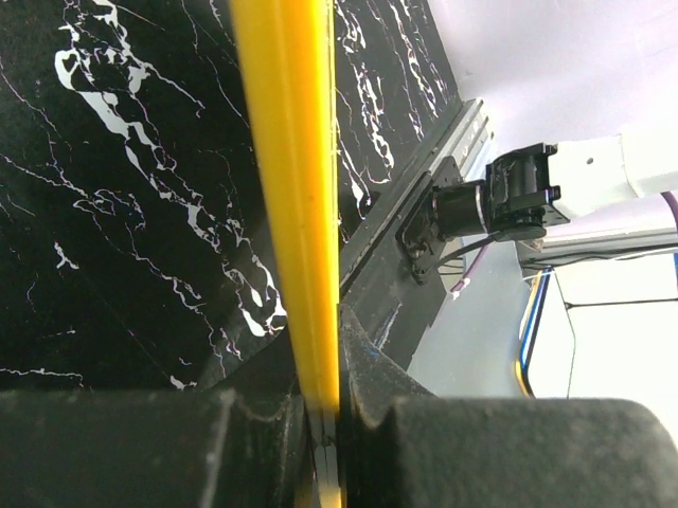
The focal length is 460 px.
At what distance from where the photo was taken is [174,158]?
276mm

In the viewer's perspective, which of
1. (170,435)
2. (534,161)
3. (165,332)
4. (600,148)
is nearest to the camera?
(170,435)

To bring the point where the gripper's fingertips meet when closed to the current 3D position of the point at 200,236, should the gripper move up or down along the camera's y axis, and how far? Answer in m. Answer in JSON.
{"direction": "up", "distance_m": 0.030}

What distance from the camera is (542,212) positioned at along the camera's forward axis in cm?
45.0

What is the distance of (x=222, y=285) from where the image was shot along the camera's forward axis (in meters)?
0.294

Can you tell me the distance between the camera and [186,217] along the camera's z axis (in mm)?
279

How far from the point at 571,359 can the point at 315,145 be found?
1.089 meters

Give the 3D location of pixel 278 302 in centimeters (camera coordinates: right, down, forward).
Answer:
(-4.4, 3.5, 33.3)

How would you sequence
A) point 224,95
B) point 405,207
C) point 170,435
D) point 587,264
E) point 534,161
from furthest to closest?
point 587,264, point 405,207, point 534,161, point 224,95, point 170,435

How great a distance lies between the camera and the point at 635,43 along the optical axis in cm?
61.2

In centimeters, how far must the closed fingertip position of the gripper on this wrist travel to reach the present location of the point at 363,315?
27.6

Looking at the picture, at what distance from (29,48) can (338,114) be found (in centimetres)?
25.6

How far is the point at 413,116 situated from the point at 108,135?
15.38 inches

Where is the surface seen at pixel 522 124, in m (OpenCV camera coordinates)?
(0.295, -0.208, 0.739)

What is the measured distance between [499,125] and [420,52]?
9.17 inches

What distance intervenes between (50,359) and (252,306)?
5.07 inches

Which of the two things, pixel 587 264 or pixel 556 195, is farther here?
pixel 587 264

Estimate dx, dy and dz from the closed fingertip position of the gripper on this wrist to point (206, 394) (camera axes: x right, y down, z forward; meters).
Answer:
(-0.005, -0.009, -0.116)

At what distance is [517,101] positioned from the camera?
72.3cm

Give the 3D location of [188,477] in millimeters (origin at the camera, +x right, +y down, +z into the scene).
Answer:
(-10, 15, 29)

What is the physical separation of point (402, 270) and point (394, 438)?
45.5cm

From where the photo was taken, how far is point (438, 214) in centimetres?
53.4

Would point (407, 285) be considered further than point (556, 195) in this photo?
Yes

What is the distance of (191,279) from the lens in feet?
0.903

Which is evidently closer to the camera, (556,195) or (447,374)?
(556,195)

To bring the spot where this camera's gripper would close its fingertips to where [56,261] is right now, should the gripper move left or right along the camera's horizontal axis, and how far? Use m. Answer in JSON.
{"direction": "left", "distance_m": 0.130}

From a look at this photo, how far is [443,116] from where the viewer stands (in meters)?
0.632
